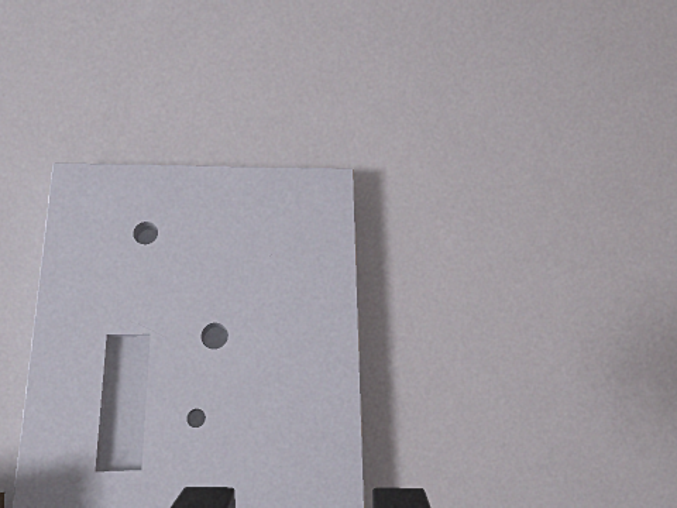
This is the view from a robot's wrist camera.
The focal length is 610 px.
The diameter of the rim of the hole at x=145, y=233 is 0.9 cm.
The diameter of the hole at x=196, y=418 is 0.7 cm.
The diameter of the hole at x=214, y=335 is 1.0 cm.
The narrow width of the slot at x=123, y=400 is 1.5 cm.
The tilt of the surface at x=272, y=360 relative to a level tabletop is 0°.
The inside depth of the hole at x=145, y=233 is 0.9 cm.
